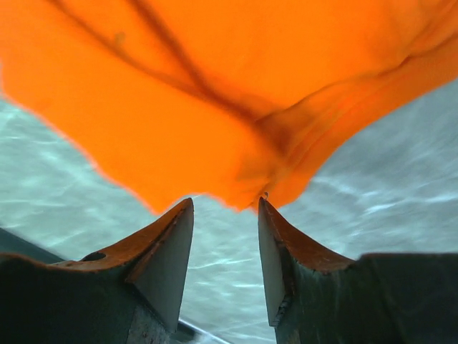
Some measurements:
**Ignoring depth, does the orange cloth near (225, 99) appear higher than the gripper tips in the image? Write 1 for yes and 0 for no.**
1

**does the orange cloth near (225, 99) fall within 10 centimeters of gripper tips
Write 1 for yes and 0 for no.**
1

